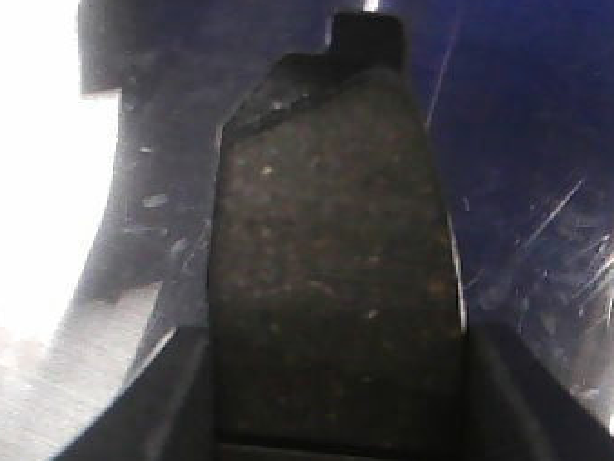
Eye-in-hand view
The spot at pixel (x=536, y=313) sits 12.8 inches from the camera.
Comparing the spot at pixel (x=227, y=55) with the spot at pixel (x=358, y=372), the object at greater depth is the spot at pixel (x=227, y=55).
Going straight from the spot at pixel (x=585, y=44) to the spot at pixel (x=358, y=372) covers 12.2 inches.
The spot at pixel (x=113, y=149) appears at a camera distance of 15.1 inches.
